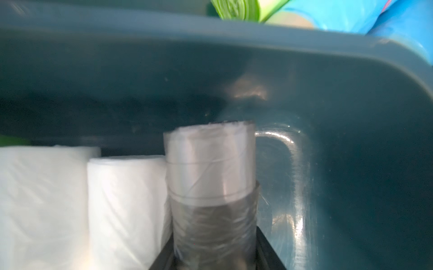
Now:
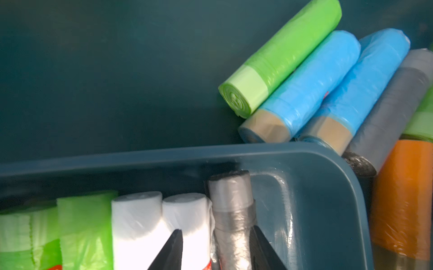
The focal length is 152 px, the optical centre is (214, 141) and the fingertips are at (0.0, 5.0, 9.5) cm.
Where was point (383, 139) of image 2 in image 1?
out of view
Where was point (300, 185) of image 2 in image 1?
[323, 154]
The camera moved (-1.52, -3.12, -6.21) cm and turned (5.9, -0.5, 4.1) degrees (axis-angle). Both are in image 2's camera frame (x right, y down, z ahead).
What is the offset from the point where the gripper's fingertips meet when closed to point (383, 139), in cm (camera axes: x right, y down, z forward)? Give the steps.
In image 1: out of view, so can't triangulate
Depth by eye ≈ 16.2 cm
Right of the camera = (x − centre x) × depth ÷ focal length = (383 − 214) × 16.2 ÷ 152 = 18.0 cm
Down from the camera = (y − centre y) × depth ÷ focal length = (139 − 141) × 16.2 ÷ 152 = -0.2 cm
From the fingertips = (right, down, depth) − fingertips = (18.0, -0.2, 16.2) − (0.0, 5.0, 9.5) = (18.0, -5.2, 6.7) cm
Is that point where the fingertips would close? no
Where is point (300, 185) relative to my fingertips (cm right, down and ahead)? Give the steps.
In image 1: (323, 154)
Lens distortion: small
With the camera's turn undone = (323, 154) rotated by (-5.9, 0.5, -4.1) degrees = (328, 162)
Parallax in x = 328 − 300 = 28 px
Pixels from centre = 328 − 214 = 114 px
Depth = (focal length × move right − pixels from centre × move ahead) ÷ parallax = (152 × (-1.52) − 114 × (-6.21)) ÷ 28 = (-231.04 − (-707.94)) ÷ 28 = 476.9 ÷ 28 = 17.0 cm
Right of the camera ≈ 9.7 cm
Down from the camera ≈ 4.5 cm
From the fingertips = (right, down, depth) − fingertips = (9.7, 4.5, 17.0) − (0.0, 5.0, 9.5) = (9.7, -0.5, 7.5) cm
Is that point where the fingertips would close? no
